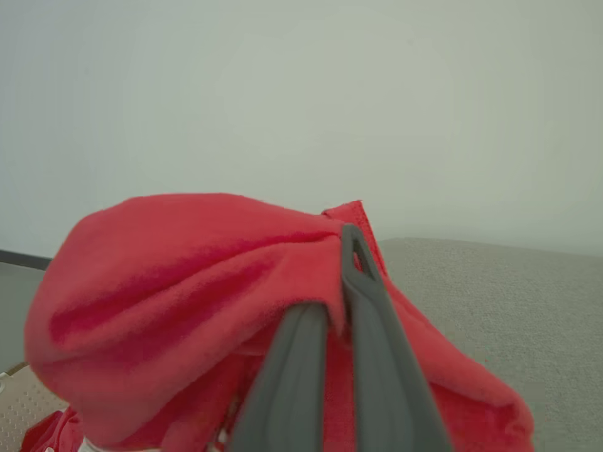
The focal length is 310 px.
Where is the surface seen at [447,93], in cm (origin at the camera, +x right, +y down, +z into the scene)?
(20.8, -18.8, 42.2)

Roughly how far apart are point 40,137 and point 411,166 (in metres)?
0.754

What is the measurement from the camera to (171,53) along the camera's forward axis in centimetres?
50.3

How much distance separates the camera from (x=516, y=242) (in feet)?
1.696

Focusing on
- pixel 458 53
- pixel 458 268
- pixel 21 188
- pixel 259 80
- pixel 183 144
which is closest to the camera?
pixel 458 268

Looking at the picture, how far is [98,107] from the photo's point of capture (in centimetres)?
59.3

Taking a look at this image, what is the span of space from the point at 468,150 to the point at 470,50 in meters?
0.140

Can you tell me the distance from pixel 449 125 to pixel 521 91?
3.89 inches

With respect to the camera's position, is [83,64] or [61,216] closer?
[83,64]

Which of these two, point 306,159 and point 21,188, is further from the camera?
point 21,188

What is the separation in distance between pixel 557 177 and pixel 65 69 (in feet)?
2.796

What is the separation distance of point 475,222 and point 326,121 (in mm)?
311

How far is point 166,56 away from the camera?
508 millimetres

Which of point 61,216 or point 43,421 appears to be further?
point 61,216

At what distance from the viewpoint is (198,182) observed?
632 millimetres

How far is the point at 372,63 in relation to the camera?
430mm

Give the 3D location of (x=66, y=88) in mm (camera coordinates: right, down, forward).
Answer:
(-436, -256, 589)

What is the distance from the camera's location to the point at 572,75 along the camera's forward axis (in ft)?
1.192

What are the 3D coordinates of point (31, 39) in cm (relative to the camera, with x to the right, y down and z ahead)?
(-47.8, -32.9, 55.1)

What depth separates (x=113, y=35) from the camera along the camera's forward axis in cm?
51.1

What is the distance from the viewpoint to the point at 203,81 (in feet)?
1.690

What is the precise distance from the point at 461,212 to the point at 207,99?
47.6 cm

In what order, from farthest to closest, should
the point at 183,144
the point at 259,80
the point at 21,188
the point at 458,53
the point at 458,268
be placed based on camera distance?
the point at 21,188 > the point at 183,144 > the point at 259,80 > the point at 458,53 > the point at 458,268
